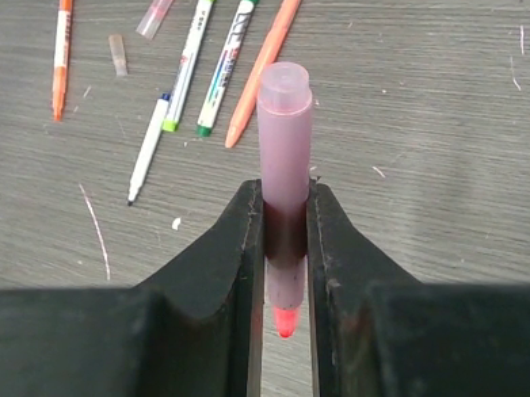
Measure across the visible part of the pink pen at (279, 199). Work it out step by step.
Physical span ≈ 1.0 cm
Opposite edges: (263, 199), (307, 199)
Span in the image = 307 − 263 = 44 px
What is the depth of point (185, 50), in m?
0.386
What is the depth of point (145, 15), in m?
0.409
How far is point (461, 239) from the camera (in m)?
0.305
